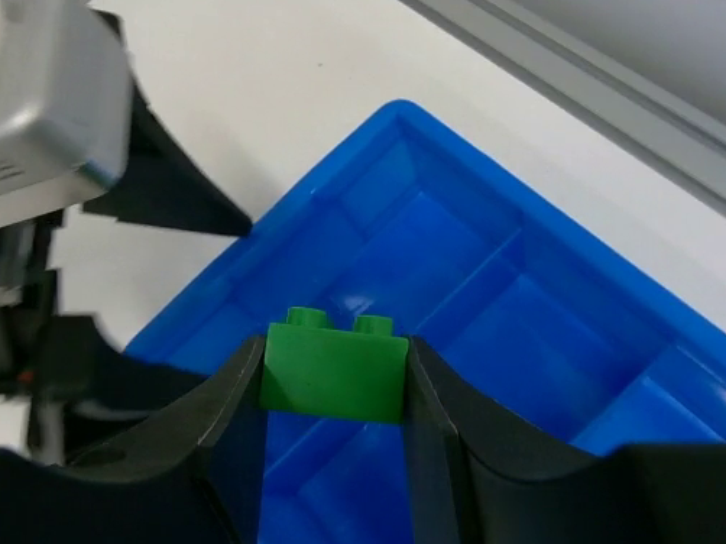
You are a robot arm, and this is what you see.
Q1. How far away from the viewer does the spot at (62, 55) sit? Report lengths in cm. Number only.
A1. 10.2

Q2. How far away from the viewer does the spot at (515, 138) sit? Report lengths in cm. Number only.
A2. 36.2

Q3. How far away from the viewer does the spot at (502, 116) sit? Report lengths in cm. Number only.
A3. 37.0

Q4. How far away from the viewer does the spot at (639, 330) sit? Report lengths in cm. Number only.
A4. 25.5

